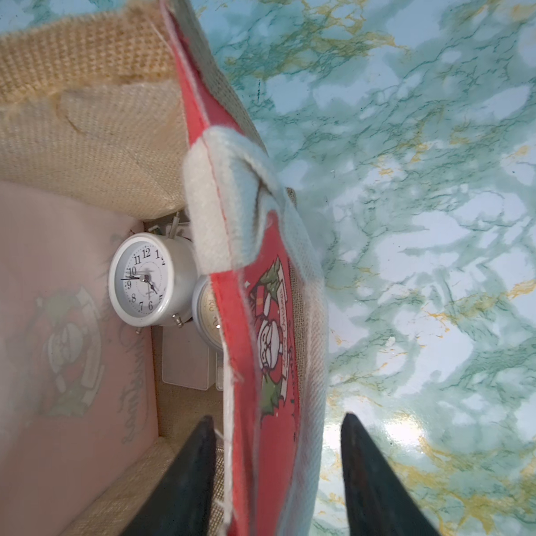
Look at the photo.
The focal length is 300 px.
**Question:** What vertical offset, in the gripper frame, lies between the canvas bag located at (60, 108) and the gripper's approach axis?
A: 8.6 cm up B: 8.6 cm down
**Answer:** A

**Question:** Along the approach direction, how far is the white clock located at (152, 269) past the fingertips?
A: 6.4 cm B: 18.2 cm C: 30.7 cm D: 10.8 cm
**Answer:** B

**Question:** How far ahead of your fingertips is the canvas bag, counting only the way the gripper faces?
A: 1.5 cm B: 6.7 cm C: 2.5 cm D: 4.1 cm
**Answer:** B

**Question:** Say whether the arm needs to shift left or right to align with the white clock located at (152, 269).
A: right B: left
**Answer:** B

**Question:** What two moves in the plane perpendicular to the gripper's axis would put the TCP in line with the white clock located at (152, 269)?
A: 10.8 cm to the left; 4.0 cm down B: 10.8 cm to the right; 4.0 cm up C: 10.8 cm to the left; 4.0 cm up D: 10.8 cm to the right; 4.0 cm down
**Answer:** A

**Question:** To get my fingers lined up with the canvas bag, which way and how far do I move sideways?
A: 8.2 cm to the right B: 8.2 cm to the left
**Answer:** B

